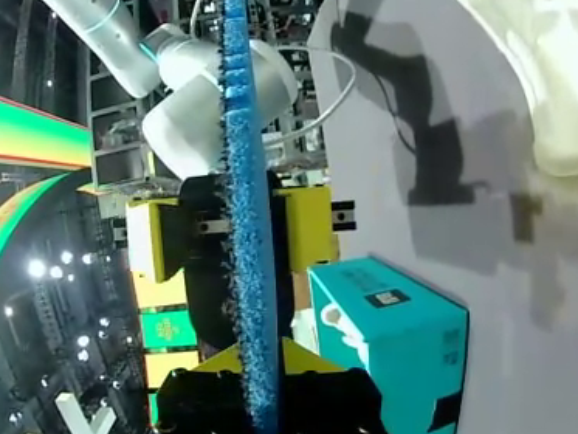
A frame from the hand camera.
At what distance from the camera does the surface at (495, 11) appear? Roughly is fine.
I'd estimate 13 cm.

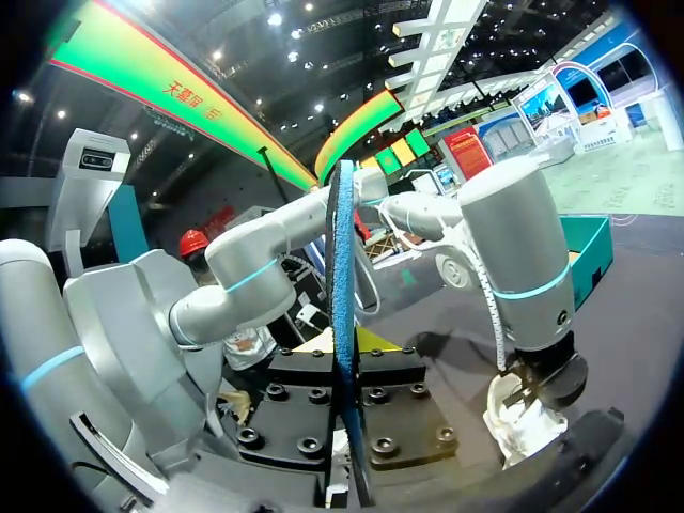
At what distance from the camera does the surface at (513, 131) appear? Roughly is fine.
I'd estimate 548 cm.

